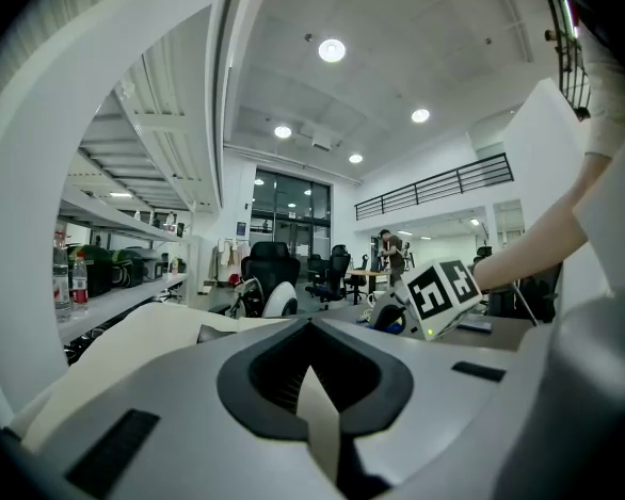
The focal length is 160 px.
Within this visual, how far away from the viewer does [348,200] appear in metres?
7.101

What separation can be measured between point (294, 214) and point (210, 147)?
4.577 meters

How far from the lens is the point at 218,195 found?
11.536 ft

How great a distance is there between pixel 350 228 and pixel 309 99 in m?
5.193

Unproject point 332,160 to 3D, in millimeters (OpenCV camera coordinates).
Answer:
(890, -3935, 6446)

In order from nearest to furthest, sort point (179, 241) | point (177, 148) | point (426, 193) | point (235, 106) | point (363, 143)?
point (179, 241), point (177, 148), point (235, 106), point (426, 193), point (363, 143)

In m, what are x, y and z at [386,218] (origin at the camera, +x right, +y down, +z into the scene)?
(2.852, -1.205, 5.800)

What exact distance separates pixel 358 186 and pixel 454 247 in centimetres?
498.6

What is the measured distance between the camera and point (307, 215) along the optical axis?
651.9 centimetres

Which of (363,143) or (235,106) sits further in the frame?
(363,143)

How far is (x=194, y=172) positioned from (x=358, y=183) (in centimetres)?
676.2

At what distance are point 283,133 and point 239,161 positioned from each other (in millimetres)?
1944

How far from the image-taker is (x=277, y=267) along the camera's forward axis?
52.69 inches

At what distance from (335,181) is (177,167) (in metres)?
6.048

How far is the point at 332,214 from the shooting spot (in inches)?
261.68

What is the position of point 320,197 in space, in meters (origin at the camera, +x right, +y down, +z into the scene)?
(0.360, -2.305, 6.847)

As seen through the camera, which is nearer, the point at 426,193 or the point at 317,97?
the point at 317,97

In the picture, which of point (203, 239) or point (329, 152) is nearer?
point (203, 239)

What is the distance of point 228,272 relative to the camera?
476.1cm

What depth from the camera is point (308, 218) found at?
256.40 inches

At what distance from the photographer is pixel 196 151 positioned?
166.5 cm

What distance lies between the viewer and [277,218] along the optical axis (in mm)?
5907

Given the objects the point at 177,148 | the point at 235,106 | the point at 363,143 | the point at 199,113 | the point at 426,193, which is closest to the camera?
the point at 199,113
